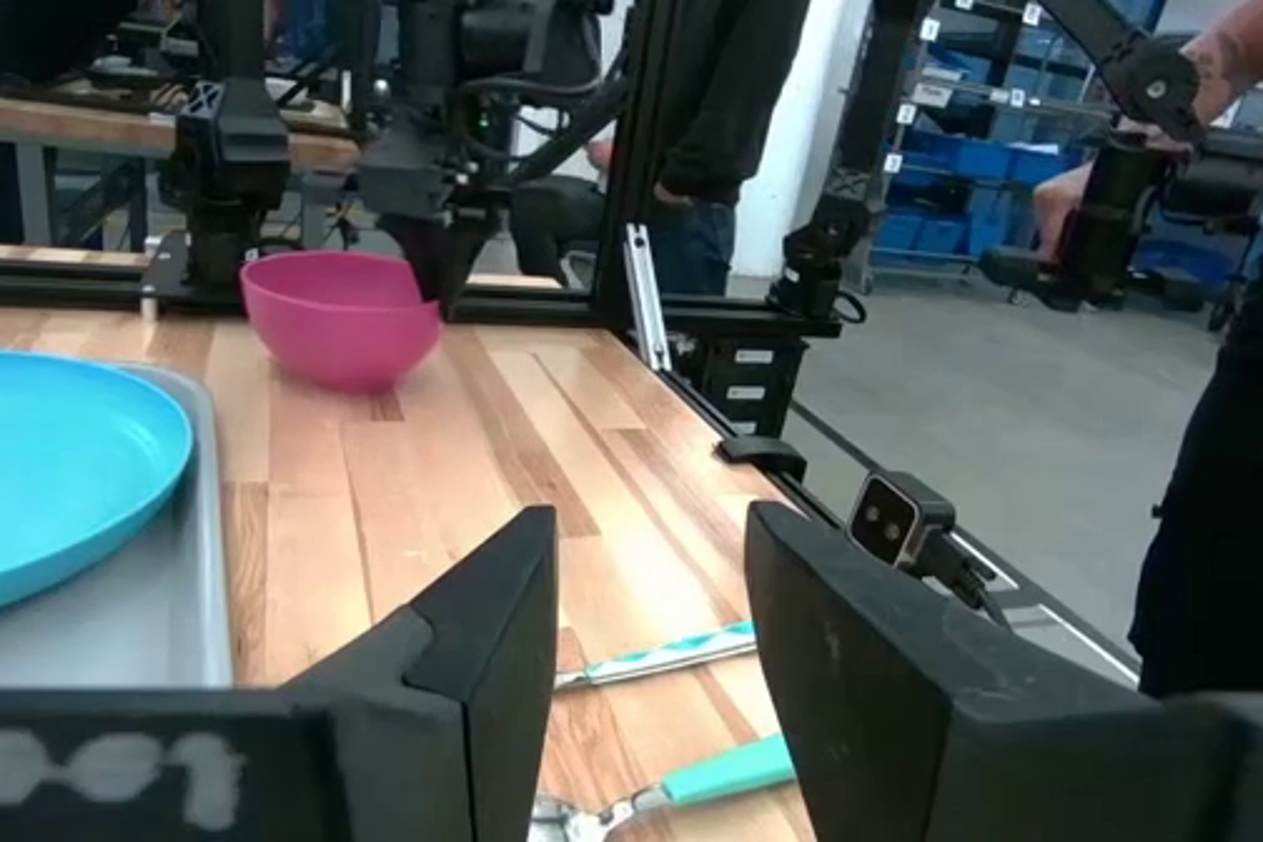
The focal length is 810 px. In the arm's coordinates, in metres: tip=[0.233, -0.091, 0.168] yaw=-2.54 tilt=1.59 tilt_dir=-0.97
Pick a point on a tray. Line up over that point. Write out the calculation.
Tray: at (126, 627)
Where the gripper would land: below the picture
Offset right in the picture: about -0.177 m
Offset up in the picture: about 0.189 m
Picture right, in the arm's axes = (cos(yaw), sin(yaw)) = (cos(-2.54), sin(-2.54)) = (-0.824, -0.566)
Picture up, in the arm's axes = (-sin(yaw), cos(yaw)) = (0.566, -0.824)
Move = offset right * picture right + offset up * picture up = -0.177 * (-0.824, -0.566) + 0.189 * (0.566, -0.824) = (0.253, -0.056) m
New position = tip + move = (0.233, -0.091) + (0.253, -0.056) = (0.486, -0.147) m
Distance to move = sqrt(0.253^2 + (-0.056)^2) = 0.259 m
Lined up before moving (within 0.02 m)? 0.259 >= 0.02, so no
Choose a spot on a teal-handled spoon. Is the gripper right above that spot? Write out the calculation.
Teal-handled spoon: at (745, 768)
Where the gripper would land: below the picture
Offset right in the picture: about 0.078 m
Offset up in the picture: about 0.150 m
Picture right, in the arm's axes = (cos(yaw), sin(yaw)) = (cos(-2.54), sin(-2.54)) = (-0.824, -0.566)
Picture up, in the arm's axes = (-sin(yaw), cos(yaw)) = (0.566, -0.824)
Move = offset right * picture right + offset up * picture up = 0.078 * (-0.824, -0.566) + 0.150 * (0.566, -0.824) = (0.021, -0.168) m
New position = tip + move = (0.233, -0.091) + (0.021, -0.168) = (0.254, -0.259) m
Distance to move = sqrt(0.021^2 + (-0.168)^2) = 0.169 m
Lined up (within 0.02 m)? 0.169 >= 0.02, so no
